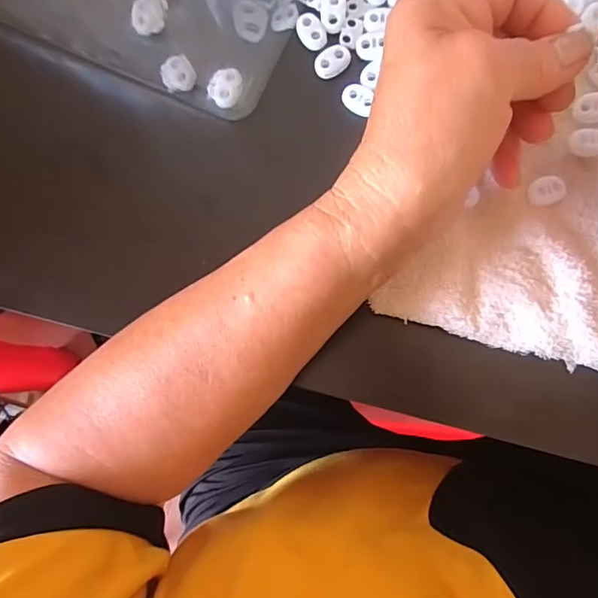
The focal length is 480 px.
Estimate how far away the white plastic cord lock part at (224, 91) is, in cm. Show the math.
Opposite edges: (225, 68), (225, 110)
Physical size ≈ 2.5 cm
Apparent size = 110 - 68 = 42 px
Distance from the camera = focal length × physical size / apparent size = 480 × 2.5 / 42 = 28.6 cm
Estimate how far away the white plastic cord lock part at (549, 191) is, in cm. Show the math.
Opposite edges: (527, 191), (566, 191)
Physical size ≈ 2.1 cm
Apparent size = 566 - 527 = 39 px
Distance from the camera = focal length × physical size / apparent size = 480 × 2.1 / 39 = 25.8 cm
